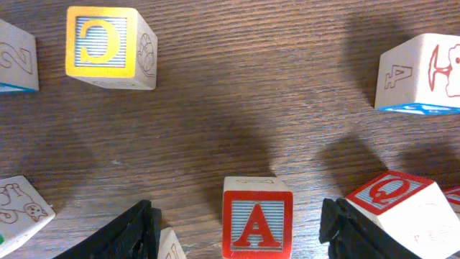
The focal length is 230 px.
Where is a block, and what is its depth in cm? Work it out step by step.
Pixel: (112, 39)
Edges: (66, 46), (157, 49)
Span in the image = √((157 - 66)² + (49 - 46)²) = 91 px
Actual span ≈ 4.3 cm
Distance from the camera = focal length · actual span / span in the image = 230 · 4.3 / 91 = 10.9 cm
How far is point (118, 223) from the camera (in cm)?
7.0
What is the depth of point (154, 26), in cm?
13.5
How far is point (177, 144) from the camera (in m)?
0.134
